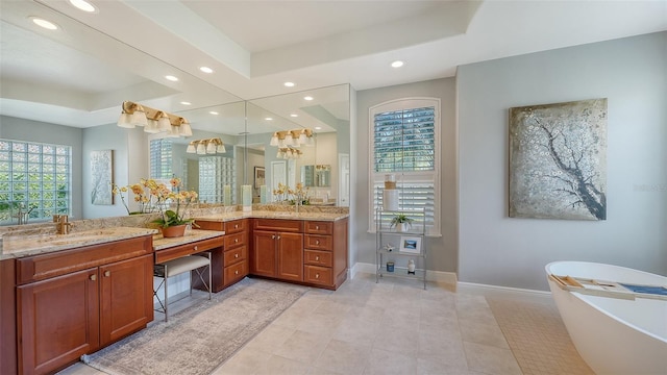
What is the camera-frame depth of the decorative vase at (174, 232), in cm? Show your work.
Edge pixels: (161, 232), (186, 229)
Actual span parallel to the image plane: about 27.2 cm
Span in the image = sqrt((186 - 161)^2 + (232 - 229)^2) = 25 px
Focal length: about 250 px
Distance from the camera = focal length * actual span / span in the image = 250 * 27.2 / 25 = 272.0 cm
